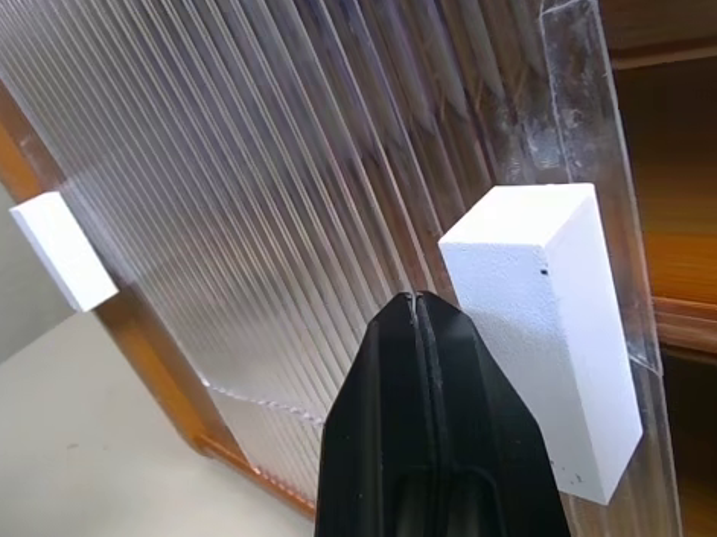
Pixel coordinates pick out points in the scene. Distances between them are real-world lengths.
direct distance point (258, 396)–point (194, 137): 11.7 cm
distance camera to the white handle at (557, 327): 9.1 cm
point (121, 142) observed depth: 21.2 cm
